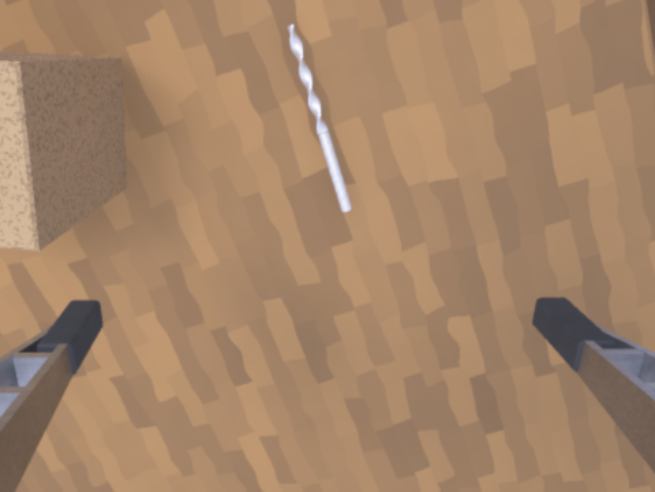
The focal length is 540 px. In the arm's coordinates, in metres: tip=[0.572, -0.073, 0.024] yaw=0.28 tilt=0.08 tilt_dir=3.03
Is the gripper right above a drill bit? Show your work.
Drill bit: at (319, 123)
Where the gripper would land: (317, 216)
Error right in the image ~ 0.000 m
Error up in the image ~ 0.033 m
Image right, in the arm's axes = (cos(yaw), sin(yaw)) = (cos(0.28), sin(0.28)) = (0.961, 0.276)
Image up, in the arm's axes = (-sin(yaw), cos(yaw)) = (-0.276, 0.961)
Move = error right * image right + error up * image up = 0.000 * (0.961, 0.276) + 0.033 * (-0.276, 0.961) = (-0.009, 0.032) m
Goal = tip + move = (0.572, -0.073) + (-0.009, 0.032) = (0.563, -0.041) m
Distance to move = sqrt((-0.009)**2 + 0.032**2) = 0.033 m
Lined up (within 0.02 m)? 0.033 >= 0.02, so no
